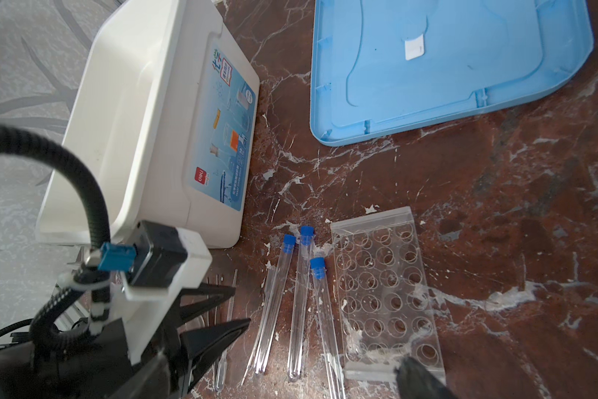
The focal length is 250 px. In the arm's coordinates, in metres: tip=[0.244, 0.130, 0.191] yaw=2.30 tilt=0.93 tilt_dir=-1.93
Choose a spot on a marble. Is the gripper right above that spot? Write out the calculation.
Marble: at (520, 184)
Where the gripper would land: (378, 334)
Offset right in the picture ≈ 0.130 m
Offset up in the picture ≈ 0.114 m
Picture right, in the arm's axes = (cos(yaw), sin(yaw)) = (cos(2.30), sin(2.30)) = (-0.666, 0.746)
Picture up, in the arm's axes = (-sin(yaw), cos(yaw)) = (-0.746, -0.666)
Move = offset right · picture right + offset up · picture up = 0.130 · (-0.666, 0.746) + 0.114 · (-0.746, -0.666) = (-0.172, 0.021) m
Target = tip + move = (0.244, 0.130) + (-0.172, 0.021) = (0.072, 0.151) m
Distance to move = √((-0.172)² + 0.021²) = 0.173 m
Lined up (within 0.02 m)? 0.173 ≥ 0.02, so no
